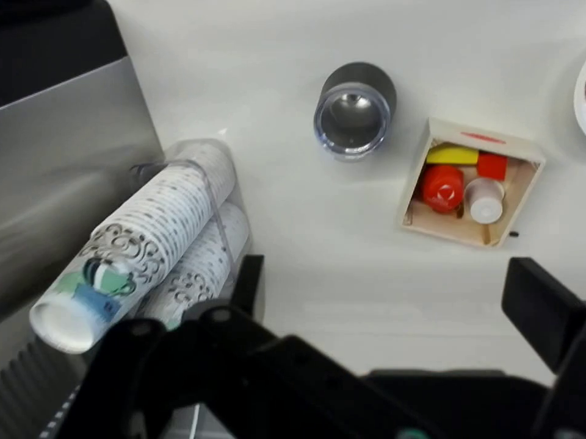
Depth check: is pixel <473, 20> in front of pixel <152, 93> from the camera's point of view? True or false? true
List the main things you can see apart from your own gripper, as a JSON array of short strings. ["stacks of paper cups", "metallic cup with a clear rim", "small open wooden box", "red, yellow and white items in the box", "silver and black appliance", "white surface"]
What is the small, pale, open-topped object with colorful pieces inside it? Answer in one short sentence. It is a small wooden box.
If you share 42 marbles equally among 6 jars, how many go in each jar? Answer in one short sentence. Each jar gets 7 marbles.
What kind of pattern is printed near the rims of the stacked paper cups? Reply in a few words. Dark swirls or scrolls
